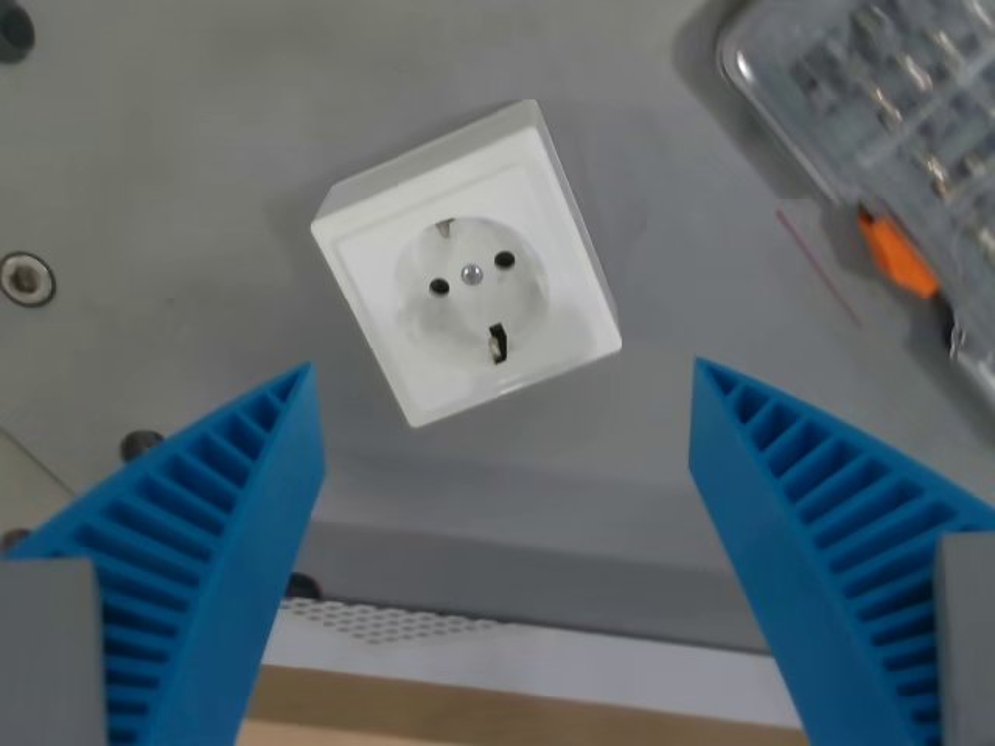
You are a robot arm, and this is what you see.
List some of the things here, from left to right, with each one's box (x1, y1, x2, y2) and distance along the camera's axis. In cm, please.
- white power socket: [312, 101, 622, 426], 25.1 cm
- clear plastic organizer box: [718, 0, 995, 350], 24.9 cm

